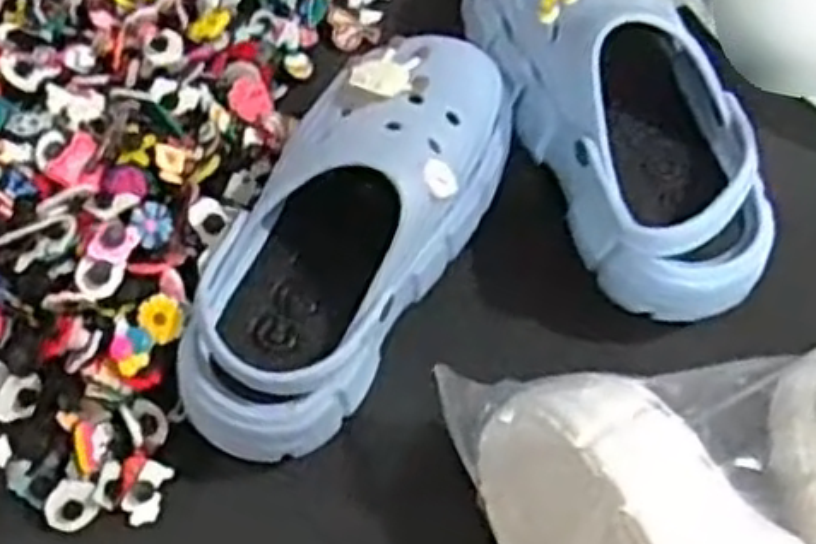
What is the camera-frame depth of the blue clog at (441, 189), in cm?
57.3
